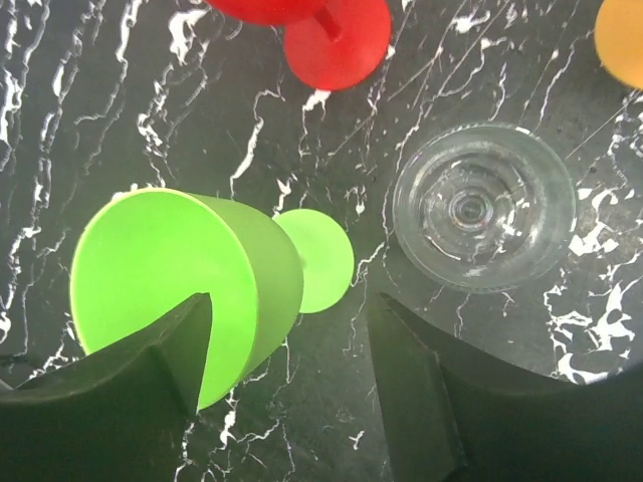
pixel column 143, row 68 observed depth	34.3 cm
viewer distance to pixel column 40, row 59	37.3 cm
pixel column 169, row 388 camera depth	9.6 cm
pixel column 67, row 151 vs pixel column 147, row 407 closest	Pixel column 147, row 407
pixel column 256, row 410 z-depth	33.1 cm
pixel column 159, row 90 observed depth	34.1 cm
